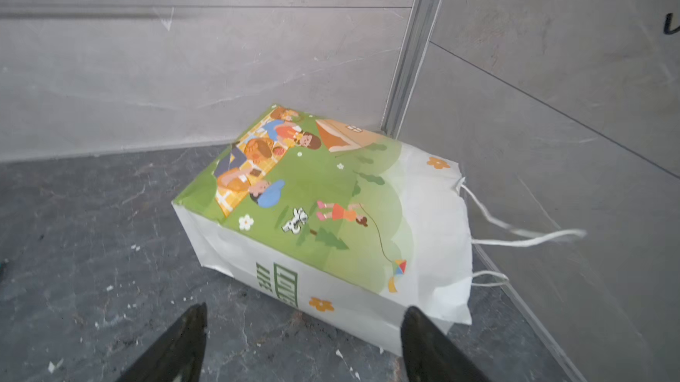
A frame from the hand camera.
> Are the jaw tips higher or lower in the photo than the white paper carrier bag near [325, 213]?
lower
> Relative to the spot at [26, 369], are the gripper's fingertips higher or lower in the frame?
higher
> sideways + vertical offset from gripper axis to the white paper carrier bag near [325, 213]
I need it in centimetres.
2.1 to the right and 5.7 down
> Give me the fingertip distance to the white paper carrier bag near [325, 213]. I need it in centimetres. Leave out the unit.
15.1
